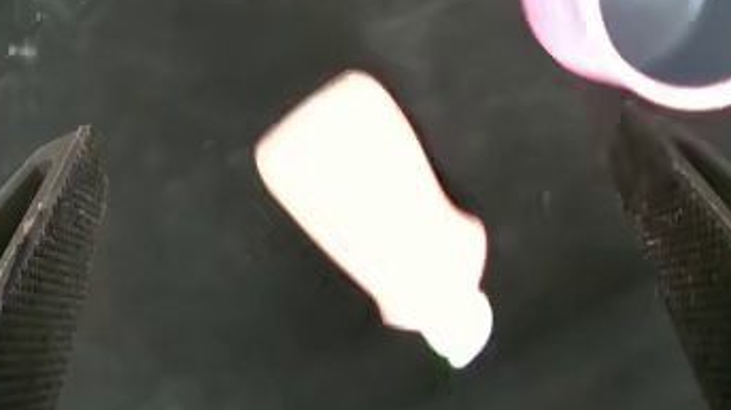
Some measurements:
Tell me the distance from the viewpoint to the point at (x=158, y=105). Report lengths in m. 0.25 m
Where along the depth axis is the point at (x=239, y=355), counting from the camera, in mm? 280 mm
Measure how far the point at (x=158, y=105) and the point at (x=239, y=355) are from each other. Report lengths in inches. 4 in
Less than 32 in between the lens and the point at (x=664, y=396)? yes
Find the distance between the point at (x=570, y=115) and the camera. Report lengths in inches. 11 in
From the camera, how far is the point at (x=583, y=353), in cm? 31 cm
